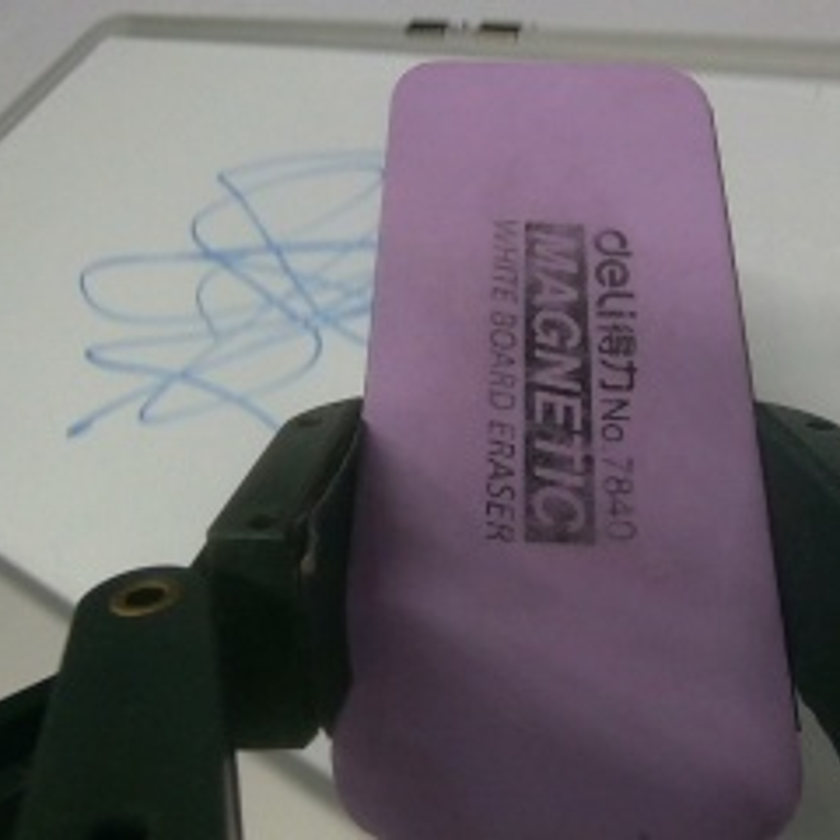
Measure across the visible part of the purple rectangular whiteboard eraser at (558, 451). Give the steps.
Real size ~ 4.6 cm
Edges: (365, 451), (754, 451)
Size in pixels = 754 - 365 = 389 px
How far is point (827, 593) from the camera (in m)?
0.078
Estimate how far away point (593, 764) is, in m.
0.079
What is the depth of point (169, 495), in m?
0.218
